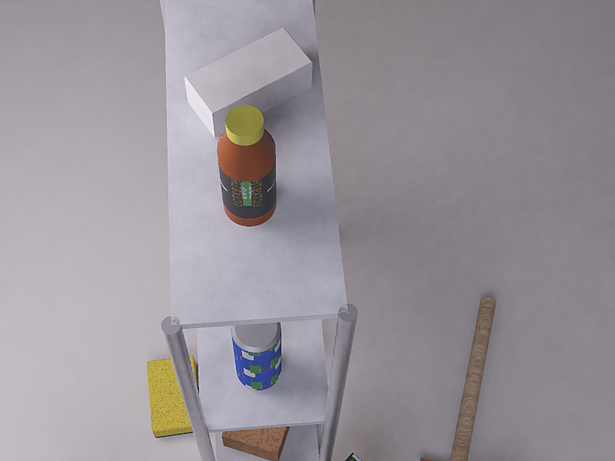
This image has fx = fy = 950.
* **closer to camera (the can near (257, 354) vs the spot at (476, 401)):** the can near (257, 354)
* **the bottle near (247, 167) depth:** 0.76 m
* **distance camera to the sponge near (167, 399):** 1.41 m
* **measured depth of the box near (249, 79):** 0.87 m
